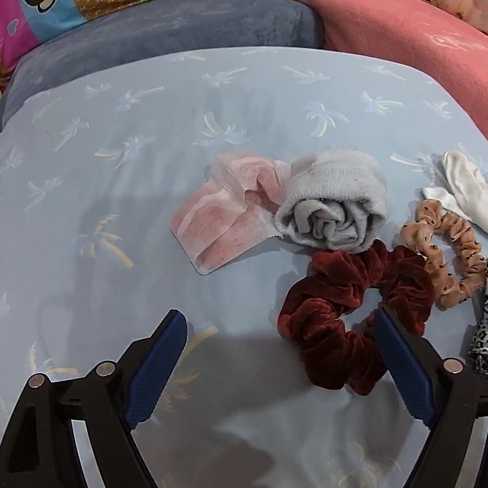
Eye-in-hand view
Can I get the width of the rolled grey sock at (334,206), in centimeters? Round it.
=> 5 centimeters
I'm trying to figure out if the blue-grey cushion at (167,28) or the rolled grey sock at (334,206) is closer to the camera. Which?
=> the rolled grey sock
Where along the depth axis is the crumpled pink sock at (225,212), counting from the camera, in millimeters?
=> 144 millimeters
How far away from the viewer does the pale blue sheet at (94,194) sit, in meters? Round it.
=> 0.17 meters
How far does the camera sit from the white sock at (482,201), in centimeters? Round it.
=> 17 centimeters
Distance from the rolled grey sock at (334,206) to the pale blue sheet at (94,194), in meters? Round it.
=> 0.17 meters
